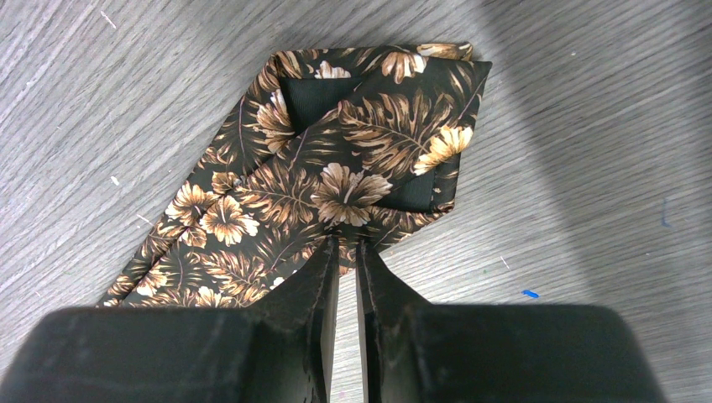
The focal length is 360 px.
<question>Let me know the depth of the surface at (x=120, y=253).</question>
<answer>Somewhere near 17.1 cm.</answer>
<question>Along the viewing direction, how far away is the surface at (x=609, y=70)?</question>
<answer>10.1 cm from the camera.</answer>
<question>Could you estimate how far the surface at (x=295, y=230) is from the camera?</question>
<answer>About 14.2 cm from the camera.</answer>
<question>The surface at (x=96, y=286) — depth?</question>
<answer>The camera is 18.9 cm from the surface at (x=96, y=286).</answer>
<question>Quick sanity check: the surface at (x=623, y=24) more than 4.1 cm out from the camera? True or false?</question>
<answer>true</answer>
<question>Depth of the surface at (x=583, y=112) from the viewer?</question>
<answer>Maybe 10.9 cm.</answer>
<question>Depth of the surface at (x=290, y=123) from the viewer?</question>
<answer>About 11.8 cm from the camera.</answer>
